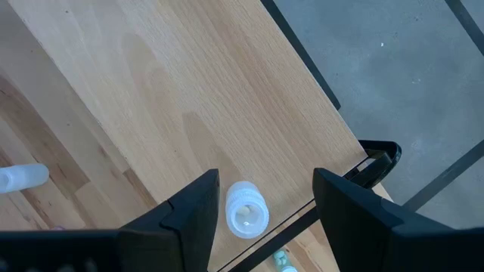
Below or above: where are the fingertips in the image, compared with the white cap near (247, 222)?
The fingertips appear above the white cap near (247, 222) in the image.
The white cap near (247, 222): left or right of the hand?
Going by the photo, left.
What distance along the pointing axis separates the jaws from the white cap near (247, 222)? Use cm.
5.2 cm along the approach axis.
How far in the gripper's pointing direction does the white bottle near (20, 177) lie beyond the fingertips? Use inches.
Estimated 7.0 in.
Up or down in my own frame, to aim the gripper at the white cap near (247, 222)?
Go down.
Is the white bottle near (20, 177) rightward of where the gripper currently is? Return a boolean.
false
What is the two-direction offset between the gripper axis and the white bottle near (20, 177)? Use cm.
Move 30.3 cm left and 10.3 cm down.
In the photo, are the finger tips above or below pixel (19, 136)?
The finger tips appear below pixel (19, 136) in the photo.
